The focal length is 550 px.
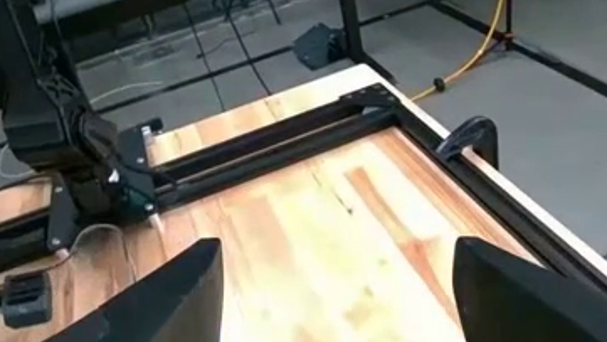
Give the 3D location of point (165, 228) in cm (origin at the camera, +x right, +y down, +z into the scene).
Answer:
(-15.6, 6.4, 61.5)

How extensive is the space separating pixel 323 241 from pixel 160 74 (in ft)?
9.19

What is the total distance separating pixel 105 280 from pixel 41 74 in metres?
0.22

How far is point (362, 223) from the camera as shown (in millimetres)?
555

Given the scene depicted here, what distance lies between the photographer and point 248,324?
0.48 metres

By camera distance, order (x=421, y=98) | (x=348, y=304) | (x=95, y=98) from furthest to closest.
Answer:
1. (x=95, y=98)
2. (x=421, y=98)
3. (x=348, y=304)

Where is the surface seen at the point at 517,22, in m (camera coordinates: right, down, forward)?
(1.075, -0.746, 2.749)

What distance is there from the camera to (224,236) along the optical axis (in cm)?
58.1

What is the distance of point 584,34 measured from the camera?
2.52 metres

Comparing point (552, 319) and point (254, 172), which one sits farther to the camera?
point (254, 172)

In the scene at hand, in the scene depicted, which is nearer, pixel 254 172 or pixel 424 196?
pixel 424 196

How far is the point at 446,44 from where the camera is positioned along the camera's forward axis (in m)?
2.71

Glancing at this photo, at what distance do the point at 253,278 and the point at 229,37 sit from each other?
3.03 meters

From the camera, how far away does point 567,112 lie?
206.1 centimetres

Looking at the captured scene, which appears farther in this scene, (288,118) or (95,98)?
(95,98)

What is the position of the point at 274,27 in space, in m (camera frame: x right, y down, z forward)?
(-0.179, -0.891, 3.388)

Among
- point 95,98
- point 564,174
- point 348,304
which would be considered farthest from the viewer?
point 95,98

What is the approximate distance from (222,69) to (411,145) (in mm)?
2514

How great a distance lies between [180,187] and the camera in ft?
2.13

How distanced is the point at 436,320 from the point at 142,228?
348mm

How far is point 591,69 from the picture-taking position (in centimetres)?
225.7

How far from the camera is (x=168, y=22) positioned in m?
3.59

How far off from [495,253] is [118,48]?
377.1cm
